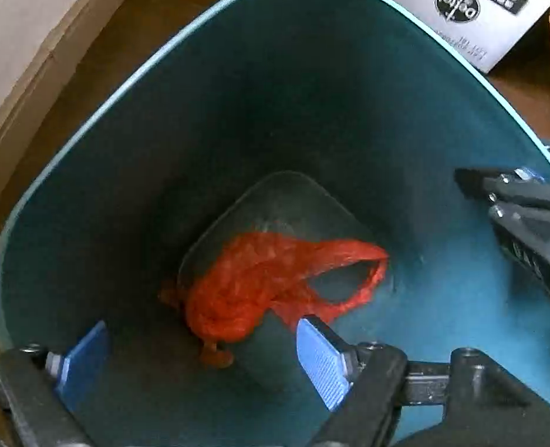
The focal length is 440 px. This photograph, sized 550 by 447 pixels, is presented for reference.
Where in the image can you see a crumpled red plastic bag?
(265, 281)

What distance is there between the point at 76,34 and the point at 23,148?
0.465 feet

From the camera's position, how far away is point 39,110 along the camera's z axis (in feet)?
1.381

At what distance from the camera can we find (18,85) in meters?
0.364

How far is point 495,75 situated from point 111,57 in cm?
56.8

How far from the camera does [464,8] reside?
500 mm

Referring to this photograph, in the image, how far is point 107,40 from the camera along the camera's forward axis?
1.633ft

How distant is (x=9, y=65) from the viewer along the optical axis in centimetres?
33.4

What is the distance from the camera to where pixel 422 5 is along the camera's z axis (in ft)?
1.723

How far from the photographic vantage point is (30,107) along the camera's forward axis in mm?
401

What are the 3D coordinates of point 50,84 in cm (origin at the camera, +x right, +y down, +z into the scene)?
(-24.2, -15.5, 42.0)

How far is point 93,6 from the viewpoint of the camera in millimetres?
432

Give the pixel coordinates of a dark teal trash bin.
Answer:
[324, 64]

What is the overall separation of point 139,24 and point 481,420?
57.3cm

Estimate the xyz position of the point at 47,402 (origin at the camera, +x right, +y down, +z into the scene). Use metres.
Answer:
(-0.041, 0.034, 0.068)
